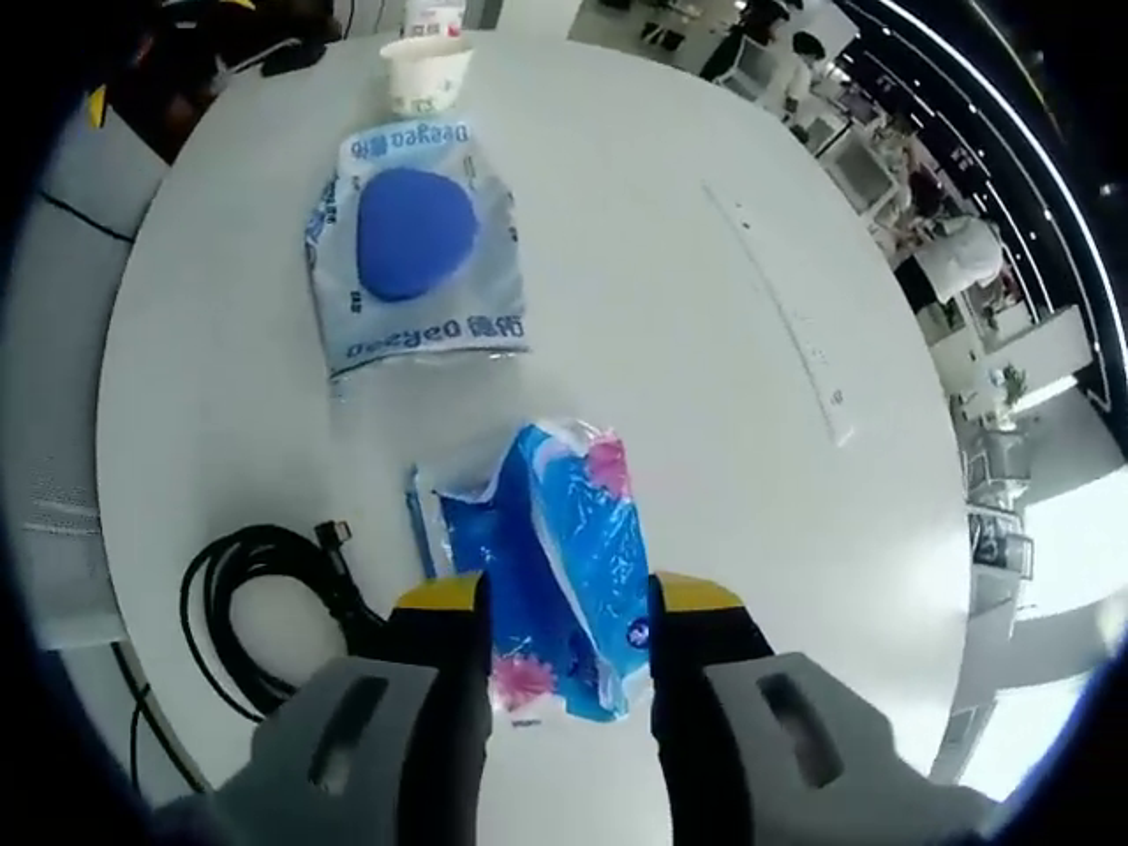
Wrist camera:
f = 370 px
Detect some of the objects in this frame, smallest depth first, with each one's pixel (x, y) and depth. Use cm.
blue oval object: [416, 228], 18.8 cm
clear plastic ruler: [799, 305], 31.4 cm

